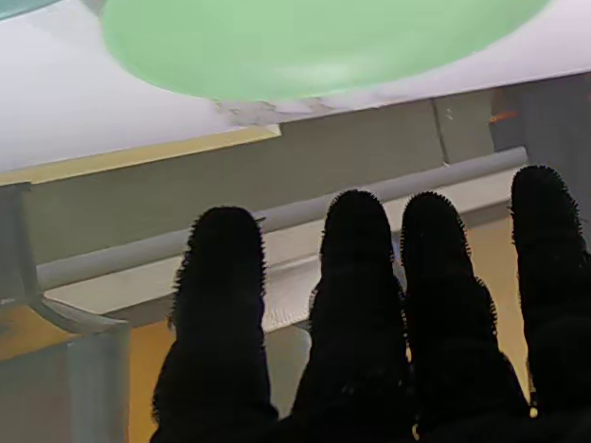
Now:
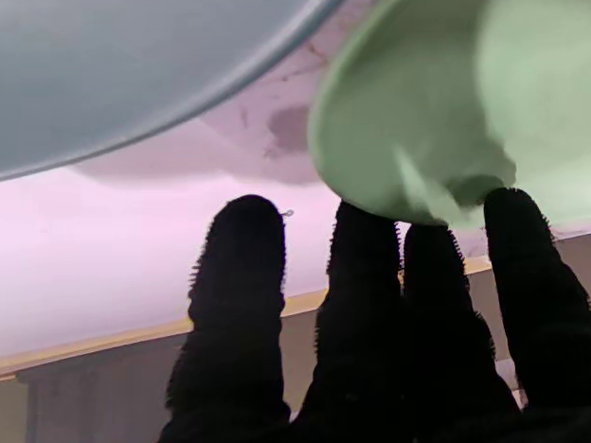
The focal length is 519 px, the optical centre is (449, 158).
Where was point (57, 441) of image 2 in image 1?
out of view
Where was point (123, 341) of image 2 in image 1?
out of view
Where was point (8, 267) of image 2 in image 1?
out of view
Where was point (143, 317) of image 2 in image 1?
out of view
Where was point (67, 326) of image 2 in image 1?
out of view
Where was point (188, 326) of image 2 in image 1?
out of view
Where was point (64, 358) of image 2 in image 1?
out of view
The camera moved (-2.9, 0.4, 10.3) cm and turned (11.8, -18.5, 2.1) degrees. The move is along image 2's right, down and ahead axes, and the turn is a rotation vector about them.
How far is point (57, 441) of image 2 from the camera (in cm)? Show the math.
In image 1: out of view, so can't triangulate
Depth ≈ 28.8 cm
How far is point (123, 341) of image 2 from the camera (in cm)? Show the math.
In image 1: out of view, so can't triangulate
Depth ≈ 30.7 cm
